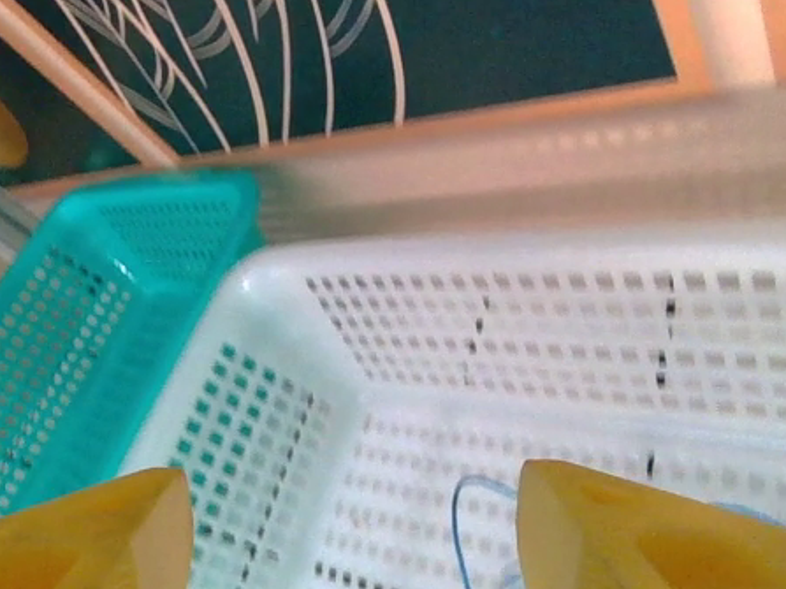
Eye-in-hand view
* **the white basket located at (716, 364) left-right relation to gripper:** right
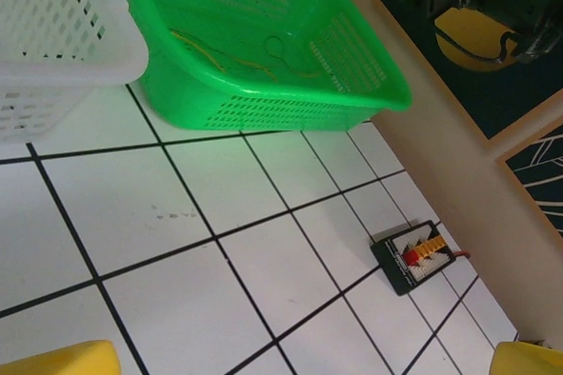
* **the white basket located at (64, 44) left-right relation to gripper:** left
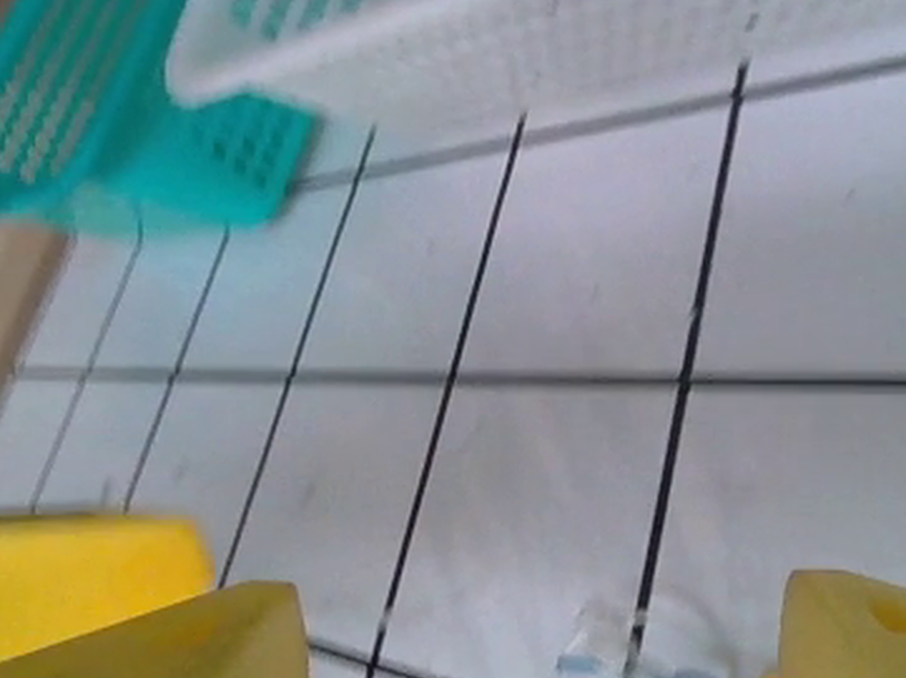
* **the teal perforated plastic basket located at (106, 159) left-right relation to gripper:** left
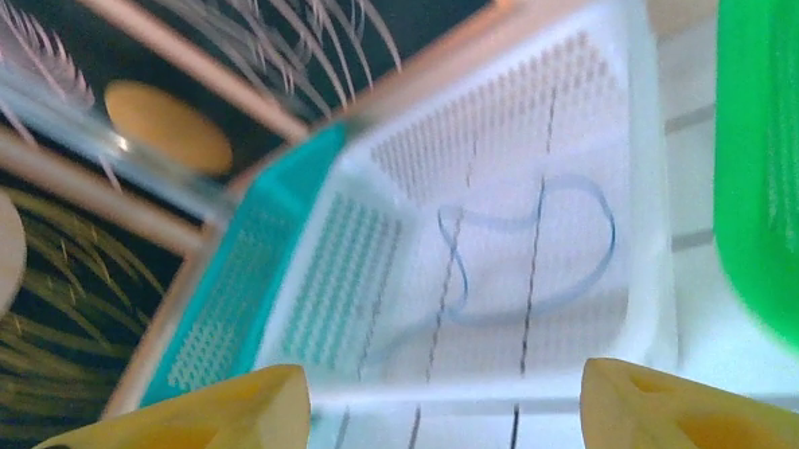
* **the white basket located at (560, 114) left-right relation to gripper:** right
